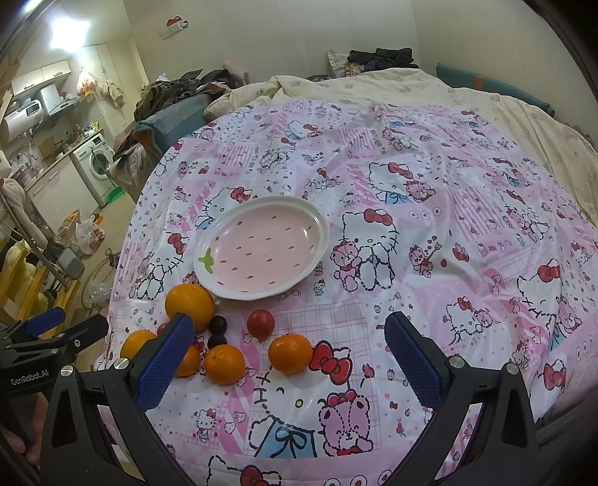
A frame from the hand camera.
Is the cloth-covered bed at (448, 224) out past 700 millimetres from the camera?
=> No
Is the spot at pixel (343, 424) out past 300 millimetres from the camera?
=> No
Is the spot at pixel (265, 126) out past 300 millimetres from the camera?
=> Yes
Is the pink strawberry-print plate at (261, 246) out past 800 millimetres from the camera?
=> No
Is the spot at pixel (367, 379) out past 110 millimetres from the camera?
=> Yes
